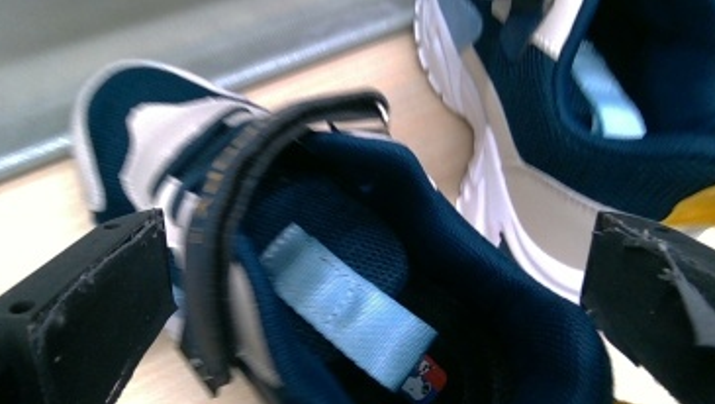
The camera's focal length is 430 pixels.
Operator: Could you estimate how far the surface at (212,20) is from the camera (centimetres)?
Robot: 24.2 centimetres
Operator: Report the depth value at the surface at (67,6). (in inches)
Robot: 9.3 inches
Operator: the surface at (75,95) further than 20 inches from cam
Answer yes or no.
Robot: no
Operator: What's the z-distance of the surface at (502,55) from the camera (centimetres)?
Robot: 16.5 centimetres
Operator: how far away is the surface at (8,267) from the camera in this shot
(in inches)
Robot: 7.0 inches
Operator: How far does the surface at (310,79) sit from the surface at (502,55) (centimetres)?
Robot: 10.9 centimetres
